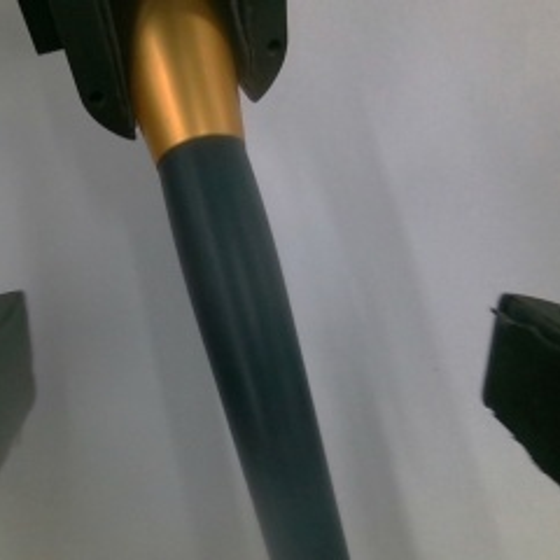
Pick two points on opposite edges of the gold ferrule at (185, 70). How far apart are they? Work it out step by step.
True span ~ 1.9 cm
Edges: (130, 85), (232, 59)
Apparent span = sqrt((232 - 130)**2 + (85 - 59)**2) = 105 px
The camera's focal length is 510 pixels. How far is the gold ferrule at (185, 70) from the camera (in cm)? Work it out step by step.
Distance = focal length * true span / apparent span = 510 * 1.9 / 105 = 9.2 cm
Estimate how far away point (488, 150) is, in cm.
16.2
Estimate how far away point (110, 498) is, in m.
0.153
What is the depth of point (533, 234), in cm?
15.6
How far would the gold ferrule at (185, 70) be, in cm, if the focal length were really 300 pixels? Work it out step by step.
Distance = focal length * true span / apparent span = 300 * 1.9 / 105 = 5.4 cm
